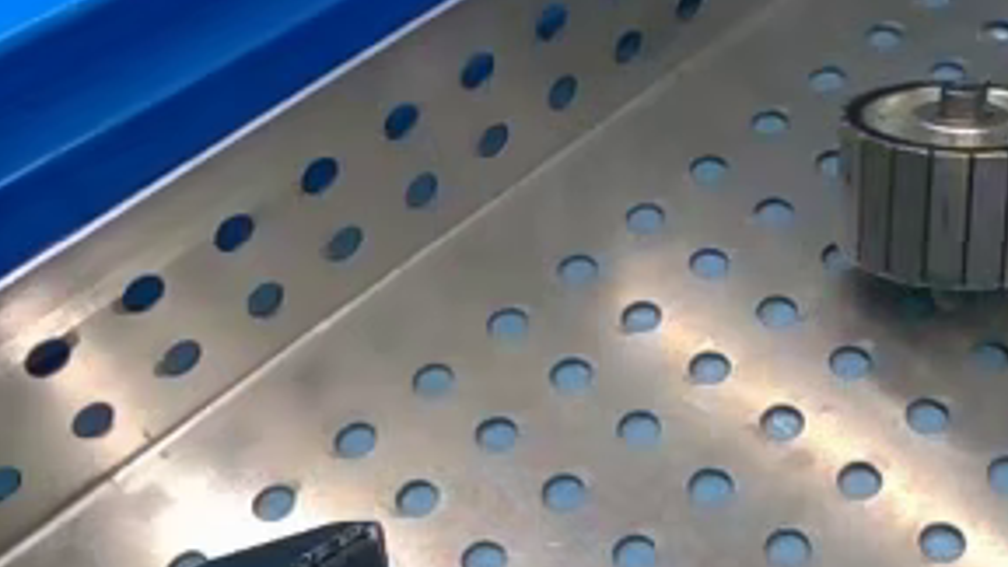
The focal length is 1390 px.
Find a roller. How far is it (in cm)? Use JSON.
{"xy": [964, 183], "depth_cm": 20.5}
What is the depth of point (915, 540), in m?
0.21
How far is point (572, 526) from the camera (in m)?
0.21
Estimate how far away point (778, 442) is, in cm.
21.7
